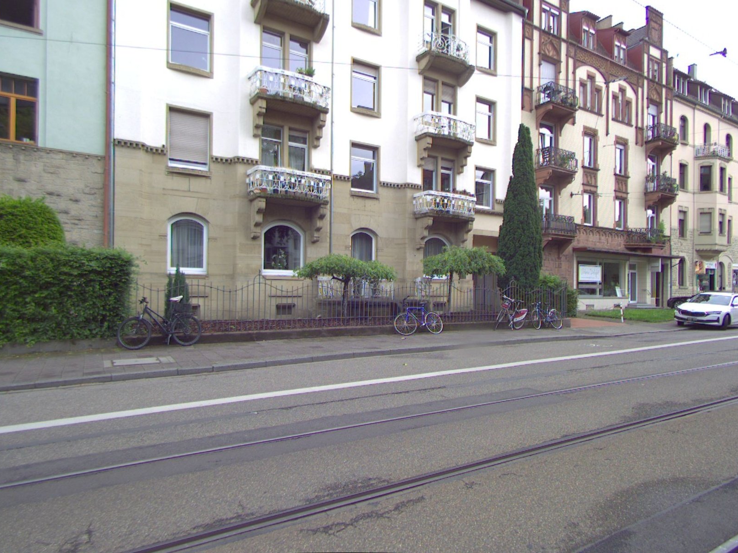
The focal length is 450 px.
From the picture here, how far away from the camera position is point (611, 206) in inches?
1199

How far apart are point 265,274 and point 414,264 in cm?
722

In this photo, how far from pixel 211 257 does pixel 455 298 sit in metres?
11.7

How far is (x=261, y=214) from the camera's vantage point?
668 inches

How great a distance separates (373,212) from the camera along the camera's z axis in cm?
2027

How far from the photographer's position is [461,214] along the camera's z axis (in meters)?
21.1

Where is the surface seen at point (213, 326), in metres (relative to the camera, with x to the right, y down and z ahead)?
(-4.16, 1.28, 11.93)

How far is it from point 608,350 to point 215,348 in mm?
9037

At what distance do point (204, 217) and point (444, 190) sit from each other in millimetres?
10387

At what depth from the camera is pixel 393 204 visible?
68.3 feet

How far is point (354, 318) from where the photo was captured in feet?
48.5

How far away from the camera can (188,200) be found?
15.9m

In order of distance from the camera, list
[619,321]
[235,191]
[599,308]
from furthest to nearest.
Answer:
[599,308], [619,321], [235,191]

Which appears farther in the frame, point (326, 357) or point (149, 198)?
point (149, 198)

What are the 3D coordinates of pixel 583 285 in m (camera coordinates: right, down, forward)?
(15.54, 0.61, 33.54)

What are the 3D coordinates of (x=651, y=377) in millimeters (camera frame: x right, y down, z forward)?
(4646, 1605, 7664)

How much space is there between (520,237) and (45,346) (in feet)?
48.9

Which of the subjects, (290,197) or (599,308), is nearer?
(290,197)

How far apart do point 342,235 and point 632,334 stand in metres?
11.1

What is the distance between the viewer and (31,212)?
9587 mm

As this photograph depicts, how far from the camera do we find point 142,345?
9.49 m

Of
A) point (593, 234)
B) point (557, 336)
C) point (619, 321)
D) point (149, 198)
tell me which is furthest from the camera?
point (593, 234)

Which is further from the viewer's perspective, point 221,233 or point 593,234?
point 593,234
